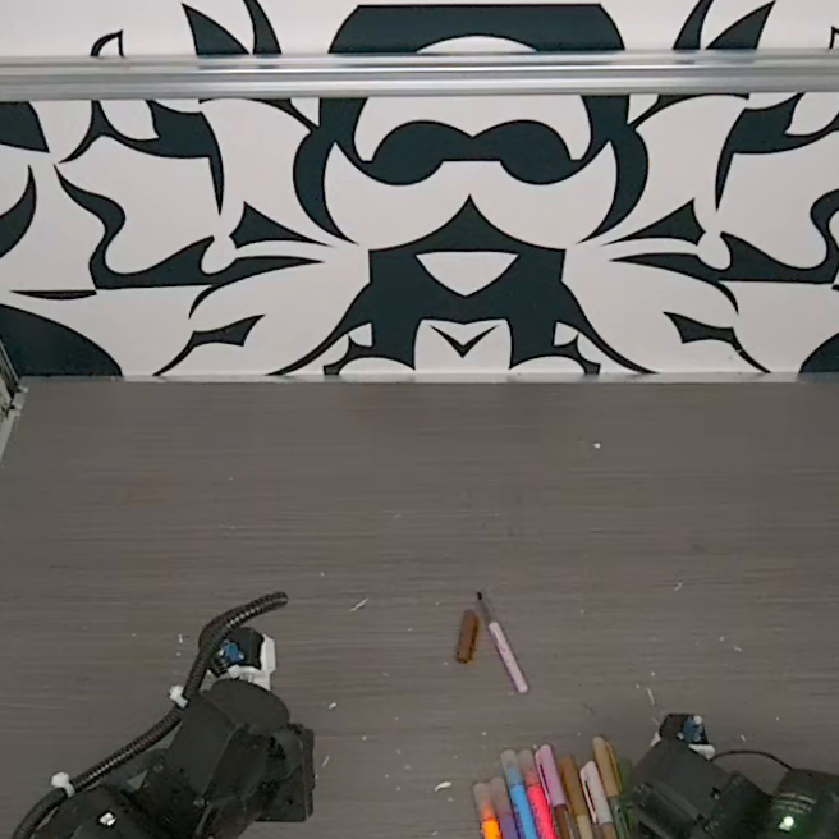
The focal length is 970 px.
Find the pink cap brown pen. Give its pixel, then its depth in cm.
(554, 788), 88.9 cm
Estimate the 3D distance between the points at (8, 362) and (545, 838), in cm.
88.8
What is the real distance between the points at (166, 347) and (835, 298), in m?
0.835
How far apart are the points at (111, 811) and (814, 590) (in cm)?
75.8
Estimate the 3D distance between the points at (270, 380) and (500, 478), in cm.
48.1
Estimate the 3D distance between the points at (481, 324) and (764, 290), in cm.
34.8
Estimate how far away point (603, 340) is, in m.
1.241
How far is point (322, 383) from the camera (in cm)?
127.0
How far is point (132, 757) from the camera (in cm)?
62.8
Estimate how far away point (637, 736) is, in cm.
92.9
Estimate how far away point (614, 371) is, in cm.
127.4
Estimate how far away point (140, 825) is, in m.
0.589
